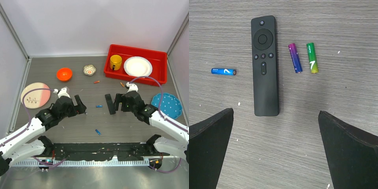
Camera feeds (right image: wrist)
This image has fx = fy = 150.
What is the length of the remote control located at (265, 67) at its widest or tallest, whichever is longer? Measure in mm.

Maybe 148 millimetres.

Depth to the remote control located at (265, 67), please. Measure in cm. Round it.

About 23 centimetres.

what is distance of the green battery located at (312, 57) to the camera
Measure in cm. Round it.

The green battery located at (312, 57) sits about 21 centimetres away.

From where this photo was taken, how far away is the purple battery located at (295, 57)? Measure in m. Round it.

The depth is 0.22 metres.

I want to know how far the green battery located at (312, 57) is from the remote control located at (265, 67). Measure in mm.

I'd say 68 millimetres.

